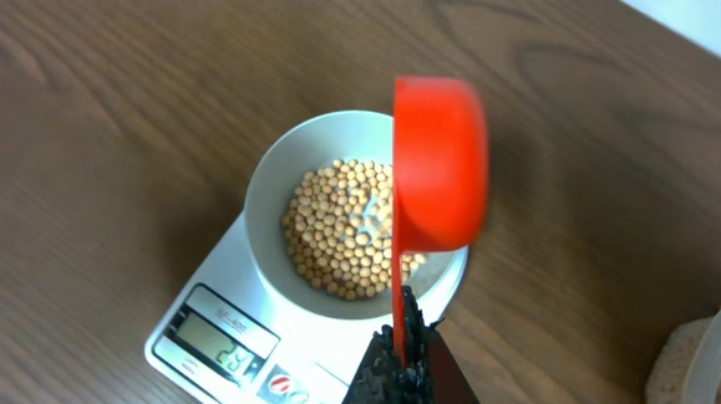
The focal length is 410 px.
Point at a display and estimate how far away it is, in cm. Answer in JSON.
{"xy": [212, 342], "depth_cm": 26.2}
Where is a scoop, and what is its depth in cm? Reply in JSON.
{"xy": [438, 167], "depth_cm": 10.6}
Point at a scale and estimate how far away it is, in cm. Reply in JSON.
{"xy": [264, 358], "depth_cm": 26.0}
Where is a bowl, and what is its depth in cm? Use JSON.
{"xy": [344, 136], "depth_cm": 24.4}
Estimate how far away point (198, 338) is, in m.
0.26
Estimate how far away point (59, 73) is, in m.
0.32
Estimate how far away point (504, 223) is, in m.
0.31
